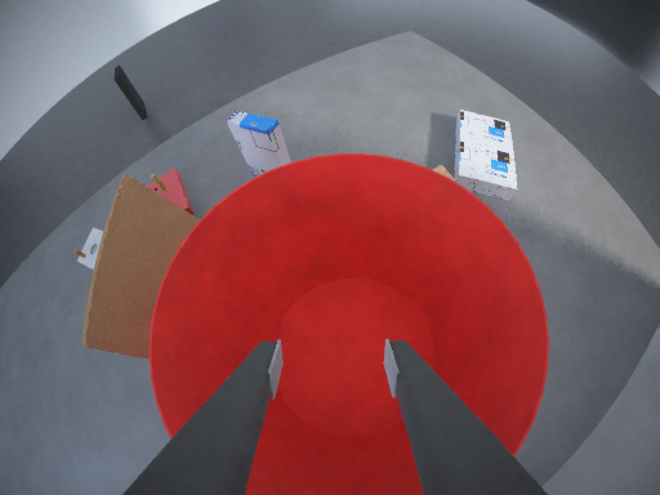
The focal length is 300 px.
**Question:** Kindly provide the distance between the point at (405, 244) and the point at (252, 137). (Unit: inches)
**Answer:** 8.1

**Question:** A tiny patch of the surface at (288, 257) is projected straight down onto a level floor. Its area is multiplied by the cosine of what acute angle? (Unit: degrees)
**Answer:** 78

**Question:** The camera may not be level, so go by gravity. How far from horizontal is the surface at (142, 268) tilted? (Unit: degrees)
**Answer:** 71

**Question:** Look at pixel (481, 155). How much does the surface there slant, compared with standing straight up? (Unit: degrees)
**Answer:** 90

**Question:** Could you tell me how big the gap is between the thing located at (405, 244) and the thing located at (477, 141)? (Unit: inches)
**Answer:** 6.0

